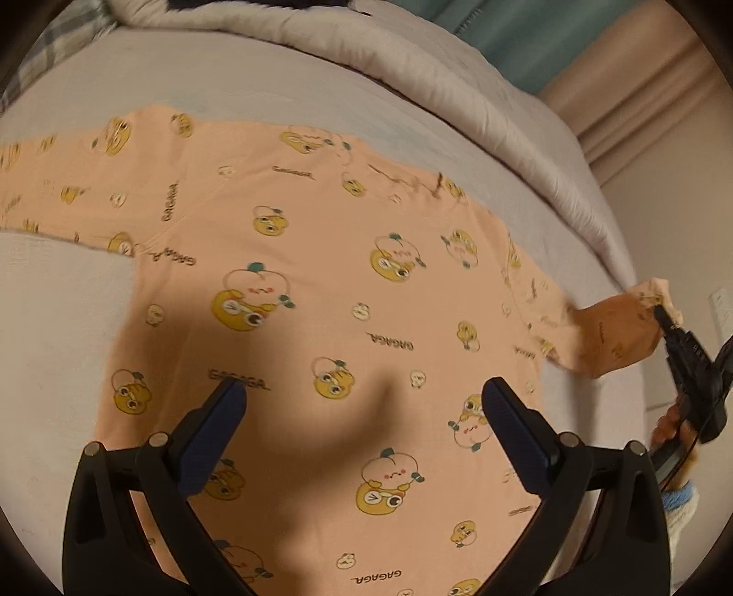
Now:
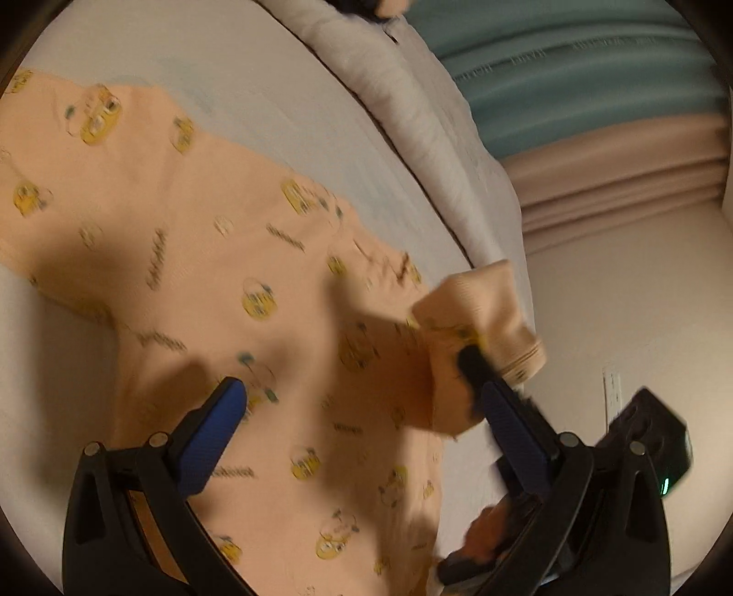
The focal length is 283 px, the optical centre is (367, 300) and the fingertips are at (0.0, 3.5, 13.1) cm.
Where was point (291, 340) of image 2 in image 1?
[308, 249]
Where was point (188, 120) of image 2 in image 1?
[184, 114]
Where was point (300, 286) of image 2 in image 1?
[314, 205]
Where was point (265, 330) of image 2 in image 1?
[278, 243]
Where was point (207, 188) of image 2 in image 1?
[211, 152]
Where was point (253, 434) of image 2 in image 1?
[263, 340]
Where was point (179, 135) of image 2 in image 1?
[179, 125]
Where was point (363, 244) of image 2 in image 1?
[382, 168]
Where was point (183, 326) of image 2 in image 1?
[193, 245]
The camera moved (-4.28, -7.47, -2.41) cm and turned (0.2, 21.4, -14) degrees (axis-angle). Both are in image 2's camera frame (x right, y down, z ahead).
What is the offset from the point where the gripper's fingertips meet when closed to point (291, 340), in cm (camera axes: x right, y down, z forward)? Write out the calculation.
Match in image 1: (308, 249)
Lens distortion: small
With the camera's turn undone = (308, 249) rotated by (-0.2, -21.4, 14) degrees = (201, 213)
Shift in y = 213 − 340 = -127 px
Pixels from centre = 213 − 300 = -87 px
Depth = (focal length × move down − pixels from centre × move ahead) / shift = (283 × (-7.47) − (-87) × (-2.41)) / (-127) = (-2114.01 − 209.67) / (-127) = -2323.68 / (-127) = 18.3 cm
Right of the camera = (x − centre x) × depth / focal length = (291 − 367) × 18.3 / 283 = -4.9 cm
Down from the camera = (y − centre y) × depth / focal length = (340 − 300) × 18.3 / 283 = 2.6 cm
From the fingertips = (right, down, depth) − fingertips = (-4.9, 2.6, 18.3) − (0.0, 3.5, 13.1) = (-4.9, -0.9, 5.2) cm
Would closing now pinch that exact spot? no
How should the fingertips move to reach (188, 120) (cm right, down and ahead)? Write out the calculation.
Match in image 1: (184, 114)
Lens distortion: too large to triangulate
Depth by eye ≈ 12.2 cm
Right of the camera ≈ -11.0 cm
Down from the camera ≈ -11.1 cm
From the fingertips = (right, down, depth) − fingertips = (-11.0, -11.1, 12.2) − (0.0, 3.5, 13.1) = (-11.0, -14.6, -0.9) cm
Would closing now pinch that exact spot? no
